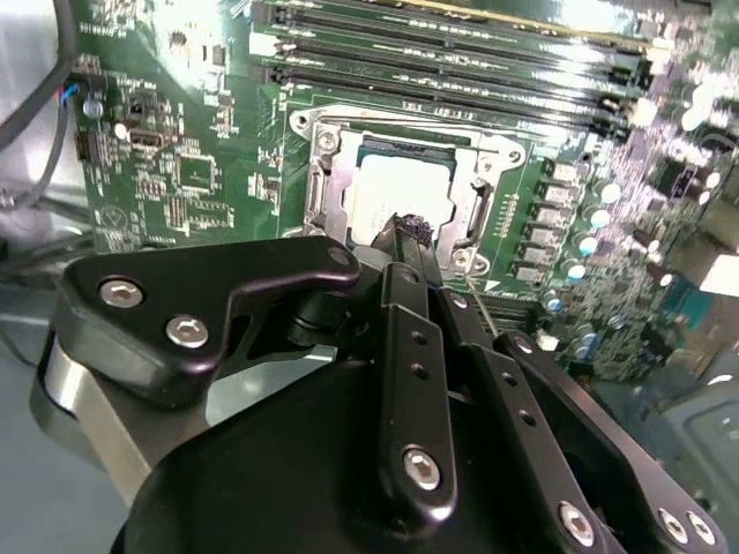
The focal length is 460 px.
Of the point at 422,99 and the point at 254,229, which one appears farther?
the point at 254,229

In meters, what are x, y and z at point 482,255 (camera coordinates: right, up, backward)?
(0.056, 0.009, -0.224)

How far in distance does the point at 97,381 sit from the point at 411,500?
5.0 cm

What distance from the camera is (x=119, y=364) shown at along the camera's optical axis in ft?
0.223

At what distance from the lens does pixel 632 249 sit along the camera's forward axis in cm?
22.2

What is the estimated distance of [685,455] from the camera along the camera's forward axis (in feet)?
0.641

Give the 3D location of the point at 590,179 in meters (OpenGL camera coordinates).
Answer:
(0.101, 0.043, -0.206)

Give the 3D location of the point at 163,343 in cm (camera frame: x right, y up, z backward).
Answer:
(-3.1, -1.0, -6.8)

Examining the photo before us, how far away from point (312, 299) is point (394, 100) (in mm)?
114

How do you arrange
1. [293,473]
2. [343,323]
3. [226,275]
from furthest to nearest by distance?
1. [343,323]
2. [226,275]
3. [293,473]

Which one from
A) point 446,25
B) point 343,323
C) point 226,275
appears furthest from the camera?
point 446,25

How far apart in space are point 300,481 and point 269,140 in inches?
6.48

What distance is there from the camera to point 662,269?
0.724 ft

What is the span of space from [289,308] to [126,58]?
145 millimetres

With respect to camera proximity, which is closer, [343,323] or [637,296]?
[343,323]

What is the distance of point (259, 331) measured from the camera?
0.103 metres

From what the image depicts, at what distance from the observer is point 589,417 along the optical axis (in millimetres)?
100

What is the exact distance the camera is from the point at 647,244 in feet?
0.689

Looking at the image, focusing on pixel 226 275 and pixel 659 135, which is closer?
pixel 226 275

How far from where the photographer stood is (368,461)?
0.066 m

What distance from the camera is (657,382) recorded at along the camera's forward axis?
24.9cm

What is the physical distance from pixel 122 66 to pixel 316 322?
0.493 feet

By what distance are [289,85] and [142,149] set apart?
7.2cm
